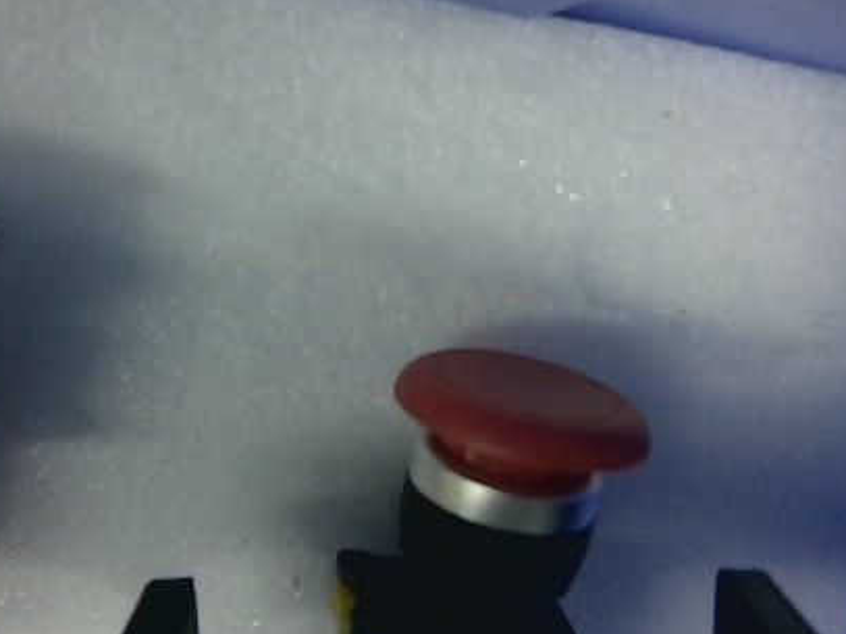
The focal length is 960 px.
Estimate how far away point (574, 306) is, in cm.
16.6
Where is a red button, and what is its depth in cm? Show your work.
Position in the image: (524, 425)
Edges: (396, 393), (644, 455)
Apparent size = √((644 − 396)² + (455 − 393)²) = 256 px
Actual size ≈ 3.8 cm
Depth = focal length × actual size ÷ apparent size = 960 × 3.8 ÷ 256 = 14.2 cm
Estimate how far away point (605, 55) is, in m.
0.160
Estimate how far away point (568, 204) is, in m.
0.163
